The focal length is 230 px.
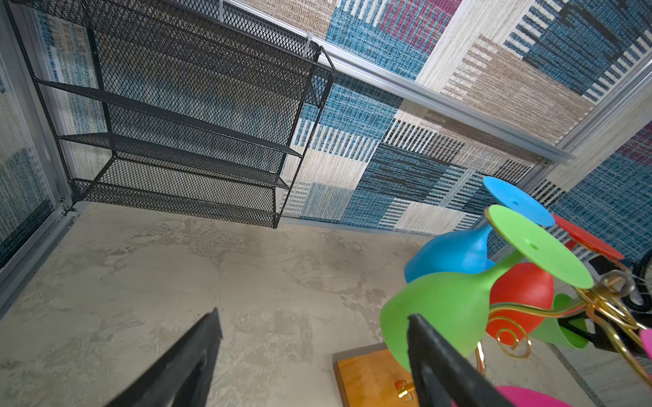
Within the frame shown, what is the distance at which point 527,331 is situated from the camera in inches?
10.55

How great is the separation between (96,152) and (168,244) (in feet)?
0.72

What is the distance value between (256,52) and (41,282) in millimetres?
460

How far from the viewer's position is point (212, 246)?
1.572ft

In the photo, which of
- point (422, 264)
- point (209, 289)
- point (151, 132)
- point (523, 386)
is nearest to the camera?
point (422, 264)

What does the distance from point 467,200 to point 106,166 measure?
38.20 inches

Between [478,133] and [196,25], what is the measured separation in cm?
67.6

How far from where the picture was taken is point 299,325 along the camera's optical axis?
0.42 meters

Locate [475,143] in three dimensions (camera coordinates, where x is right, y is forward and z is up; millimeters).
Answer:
(448, 628, 138)

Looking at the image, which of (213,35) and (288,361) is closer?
(213,35)

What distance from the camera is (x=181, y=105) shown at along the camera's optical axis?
43.2 cm

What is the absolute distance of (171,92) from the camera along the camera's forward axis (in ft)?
1.36

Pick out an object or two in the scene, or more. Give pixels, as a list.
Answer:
- hanging green glass [440,309]

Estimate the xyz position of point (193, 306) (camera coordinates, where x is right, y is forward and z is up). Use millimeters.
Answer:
(-200, 382, -171)

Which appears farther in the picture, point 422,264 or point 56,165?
point 56,165

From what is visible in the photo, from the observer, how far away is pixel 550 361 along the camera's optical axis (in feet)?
1.89

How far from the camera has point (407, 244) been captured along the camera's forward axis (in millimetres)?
724

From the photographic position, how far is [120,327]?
12.98 inches
